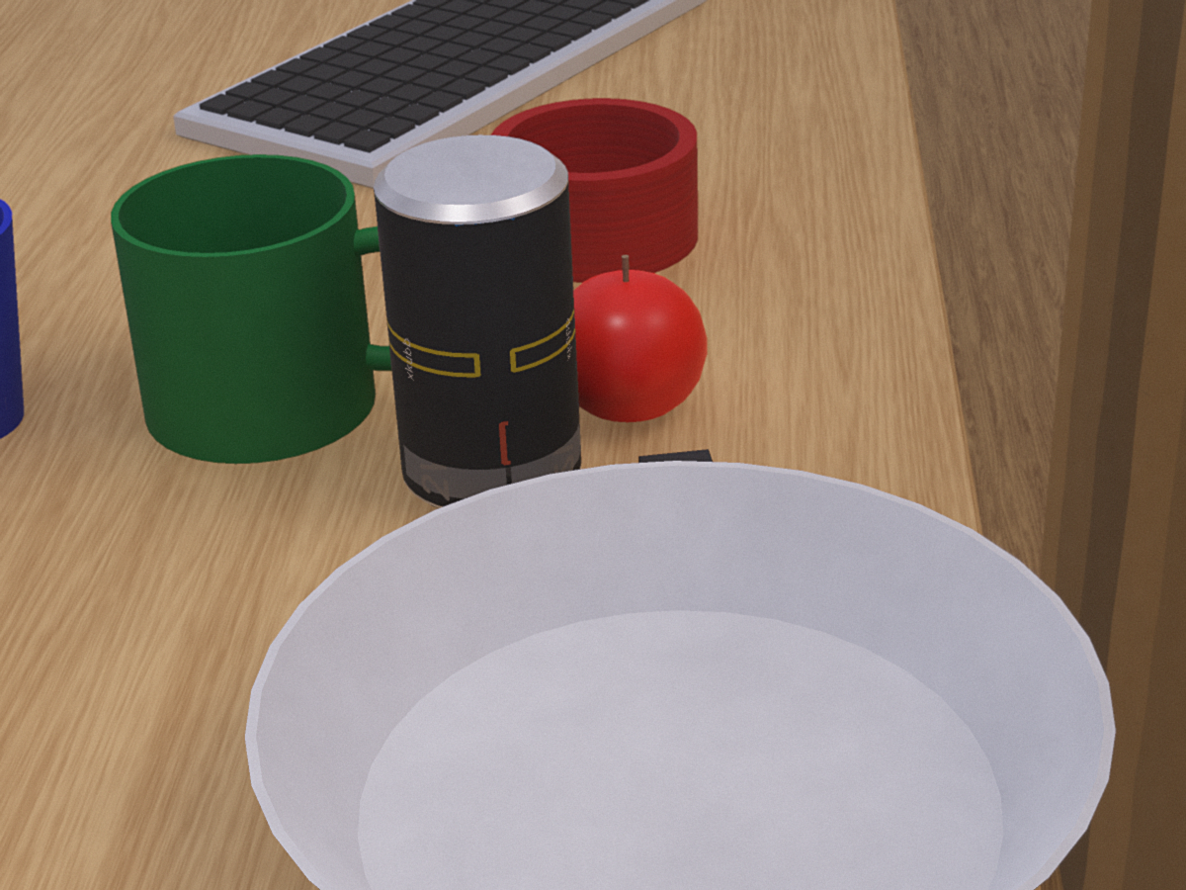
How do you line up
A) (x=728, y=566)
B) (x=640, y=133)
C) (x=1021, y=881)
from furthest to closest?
(x=640, y=133)
(x=728, y=566)
(x=1021, y=881)

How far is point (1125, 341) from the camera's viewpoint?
1.57m

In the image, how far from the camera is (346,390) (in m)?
0.79

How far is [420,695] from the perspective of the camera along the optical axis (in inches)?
25.60

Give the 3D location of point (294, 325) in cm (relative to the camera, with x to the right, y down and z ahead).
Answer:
(-10.9, -4.3, 75.9)

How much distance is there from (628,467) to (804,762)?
0.12 meters

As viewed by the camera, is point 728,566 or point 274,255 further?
point 274,255

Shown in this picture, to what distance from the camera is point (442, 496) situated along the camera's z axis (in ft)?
2.43

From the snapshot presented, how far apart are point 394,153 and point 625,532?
1.209 feet

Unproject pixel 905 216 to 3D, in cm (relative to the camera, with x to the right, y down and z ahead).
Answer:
(14.2, -10.4, 94.5)

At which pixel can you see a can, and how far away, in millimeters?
(479, 314), 698 millimeters

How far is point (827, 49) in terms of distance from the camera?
3.695 feet

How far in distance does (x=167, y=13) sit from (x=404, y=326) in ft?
1.89

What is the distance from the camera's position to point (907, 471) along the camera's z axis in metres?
0.76

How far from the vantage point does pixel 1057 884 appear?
73.94 inches

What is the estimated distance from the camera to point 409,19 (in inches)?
44.99

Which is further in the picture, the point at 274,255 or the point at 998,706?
the point at 274,255

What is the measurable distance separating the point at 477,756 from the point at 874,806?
0.389ft
